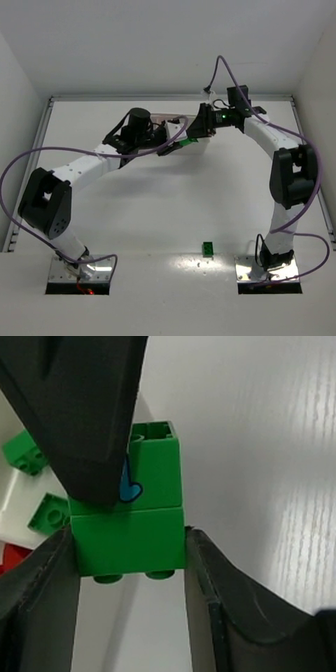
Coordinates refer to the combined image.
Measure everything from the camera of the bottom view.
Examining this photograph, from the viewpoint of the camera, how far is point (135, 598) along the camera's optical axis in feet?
1.140

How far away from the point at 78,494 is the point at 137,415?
0.198m

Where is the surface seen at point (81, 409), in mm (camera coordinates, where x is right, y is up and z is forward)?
(-22, 24, 117)

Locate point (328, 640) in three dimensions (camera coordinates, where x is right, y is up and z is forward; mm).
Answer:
(13, -11, 39)

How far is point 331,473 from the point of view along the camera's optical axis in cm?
32.8

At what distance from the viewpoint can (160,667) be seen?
1.087 feet

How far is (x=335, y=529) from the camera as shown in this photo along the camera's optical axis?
1.047 feet

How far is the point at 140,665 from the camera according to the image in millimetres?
336

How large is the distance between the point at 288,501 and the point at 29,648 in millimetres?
270

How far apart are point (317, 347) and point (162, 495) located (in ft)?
0.890

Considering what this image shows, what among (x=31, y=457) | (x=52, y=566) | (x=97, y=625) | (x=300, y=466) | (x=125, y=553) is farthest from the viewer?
(x=31, y=457)

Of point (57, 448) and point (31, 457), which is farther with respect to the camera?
point (31, 457)

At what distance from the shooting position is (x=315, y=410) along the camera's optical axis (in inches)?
13.42

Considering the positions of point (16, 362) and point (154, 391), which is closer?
point (16, 362)

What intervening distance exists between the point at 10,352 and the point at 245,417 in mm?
262

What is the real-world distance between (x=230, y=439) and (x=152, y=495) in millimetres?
232

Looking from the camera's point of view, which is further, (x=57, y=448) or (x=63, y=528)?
(x=63, y=528)

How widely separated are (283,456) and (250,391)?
0.191ft

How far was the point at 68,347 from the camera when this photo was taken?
0.113 m

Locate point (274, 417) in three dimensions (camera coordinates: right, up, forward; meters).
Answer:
(0.078, 0.063, 0.348)

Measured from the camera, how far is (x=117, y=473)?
122mm

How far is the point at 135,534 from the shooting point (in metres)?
0.136

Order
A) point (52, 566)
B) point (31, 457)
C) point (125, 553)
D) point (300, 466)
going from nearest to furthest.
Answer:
point (52, 566), point (125, 553), point (300, 466), point (31, 457)
